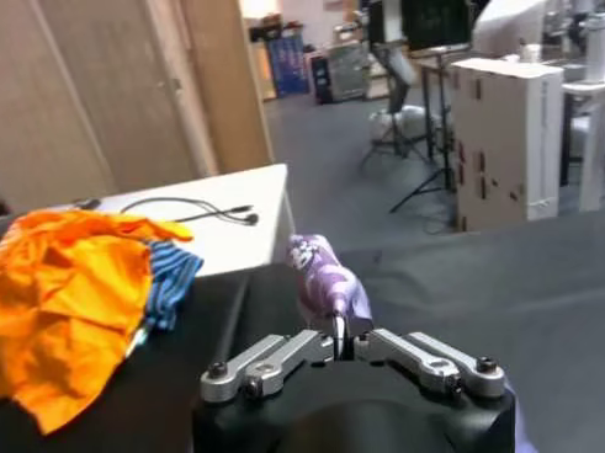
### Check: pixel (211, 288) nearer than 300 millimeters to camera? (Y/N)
N.

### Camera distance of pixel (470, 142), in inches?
69 inches.

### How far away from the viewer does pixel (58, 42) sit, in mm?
1779 millimeters.

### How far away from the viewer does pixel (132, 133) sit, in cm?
191 centimeters.

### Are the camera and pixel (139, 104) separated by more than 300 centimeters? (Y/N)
N.

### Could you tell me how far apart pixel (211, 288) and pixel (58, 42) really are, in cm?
169 centimeters.

